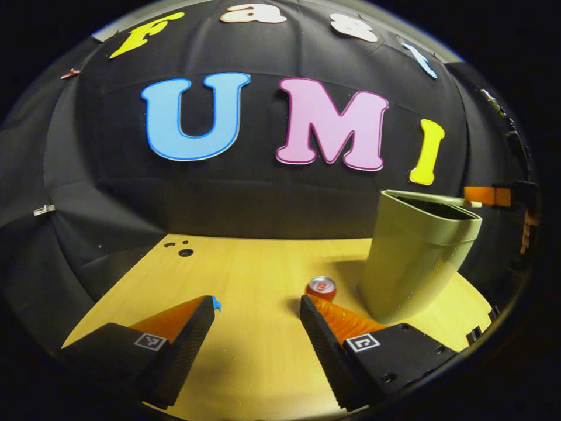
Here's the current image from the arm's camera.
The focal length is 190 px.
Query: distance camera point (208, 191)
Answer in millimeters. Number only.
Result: 550
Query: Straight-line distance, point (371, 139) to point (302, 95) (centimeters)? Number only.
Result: 25.4
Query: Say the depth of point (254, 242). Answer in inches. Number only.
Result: 26.2
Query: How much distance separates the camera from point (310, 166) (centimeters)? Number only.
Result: 53.6
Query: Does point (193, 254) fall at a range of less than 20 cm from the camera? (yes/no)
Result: no
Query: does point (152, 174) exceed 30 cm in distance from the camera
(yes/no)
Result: yes
